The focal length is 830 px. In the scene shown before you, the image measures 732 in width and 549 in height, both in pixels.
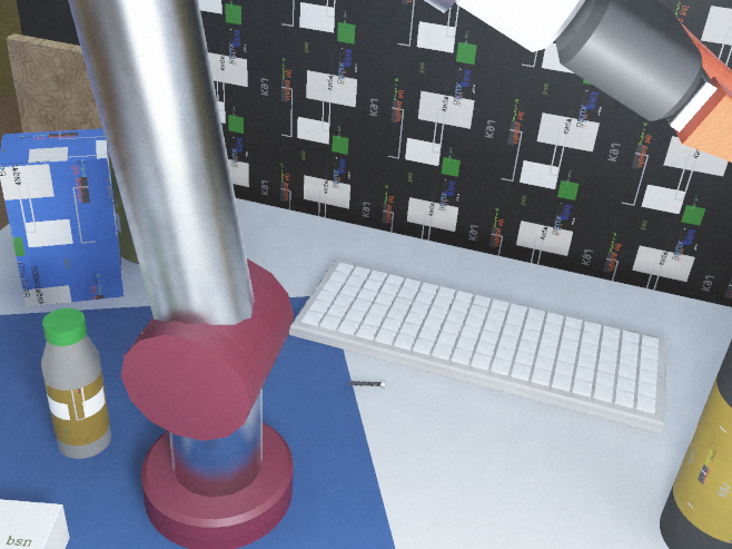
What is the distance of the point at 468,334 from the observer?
817mm

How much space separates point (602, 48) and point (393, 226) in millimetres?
848

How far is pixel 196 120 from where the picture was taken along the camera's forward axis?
460 mm

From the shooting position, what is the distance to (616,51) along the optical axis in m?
0.34

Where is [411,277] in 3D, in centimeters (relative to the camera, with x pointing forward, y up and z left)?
(89.6, -0.4, -4.9)

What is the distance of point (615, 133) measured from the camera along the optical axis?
1020 mm

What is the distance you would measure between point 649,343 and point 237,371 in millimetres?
476

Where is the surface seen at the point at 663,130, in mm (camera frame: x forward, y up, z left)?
(1001, 173, -359)

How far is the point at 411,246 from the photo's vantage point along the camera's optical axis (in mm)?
975

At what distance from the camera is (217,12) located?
43.12 inches

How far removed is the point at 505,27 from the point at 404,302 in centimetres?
49.6

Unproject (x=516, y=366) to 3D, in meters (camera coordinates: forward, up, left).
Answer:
(0.781, -0.087, -0.142)

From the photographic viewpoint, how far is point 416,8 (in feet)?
3.32

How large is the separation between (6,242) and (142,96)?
1.859ft

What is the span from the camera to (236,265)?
520mm

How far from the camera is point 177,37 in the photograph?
0.43m
